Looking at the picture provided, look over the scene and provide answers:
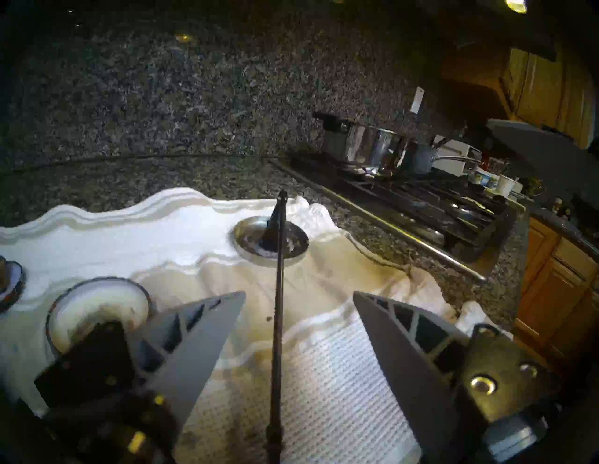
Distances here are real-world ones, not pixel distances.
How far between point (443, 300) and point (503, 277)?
181mm

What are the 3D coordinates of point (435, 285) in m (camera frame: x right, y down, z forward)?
(0.133, 0.053, 0.209)

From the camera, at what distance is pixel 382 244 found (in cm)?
30.6

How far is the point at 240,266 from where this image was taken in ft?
0.67

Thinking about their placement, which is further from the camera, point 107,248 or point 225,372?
point 107,248

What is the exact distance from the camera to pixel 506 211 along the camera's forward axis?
66.3 cm

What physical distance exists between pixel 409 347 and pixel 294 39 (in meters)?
0.67

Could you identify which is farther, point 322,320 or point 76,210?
point 76,210

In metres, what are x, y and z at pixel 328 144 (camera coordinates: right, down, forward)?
(0.070, -0.197, 0.509)

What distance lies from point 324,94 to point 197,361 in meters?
0.72

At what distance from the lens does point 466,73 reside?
0.85 metres

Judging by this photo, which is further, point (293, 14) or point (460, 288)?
point (293, 14)

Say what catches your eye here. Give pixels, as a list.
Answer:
- candle snuffer (279, 291)

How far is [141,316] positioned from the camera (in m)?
0.12

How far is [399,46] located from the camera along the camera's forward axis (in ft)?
2.31

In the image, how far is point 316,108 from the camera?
2.110 feet

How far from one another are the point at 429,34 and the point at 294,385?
1.23m

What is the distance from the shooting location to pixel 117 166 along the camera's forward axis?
0.37m
